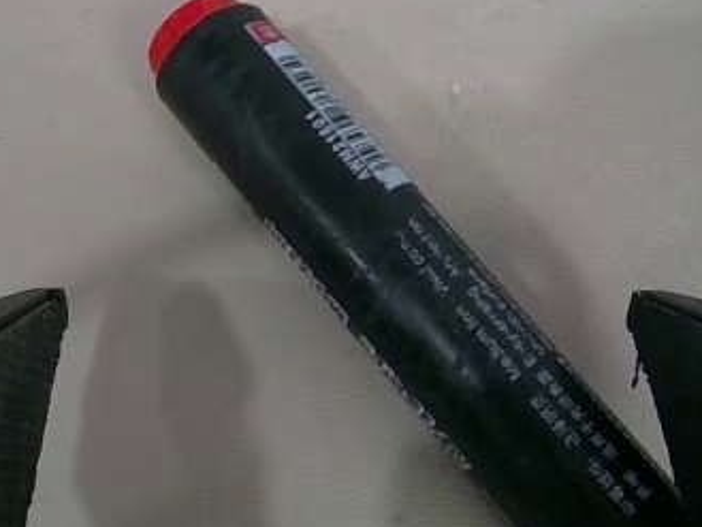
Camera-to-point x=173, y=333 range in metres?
0.114 m
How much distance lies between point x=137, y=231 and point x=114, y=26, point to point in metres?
0.034 m
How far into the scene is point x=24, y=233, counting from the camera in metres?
0.118 m
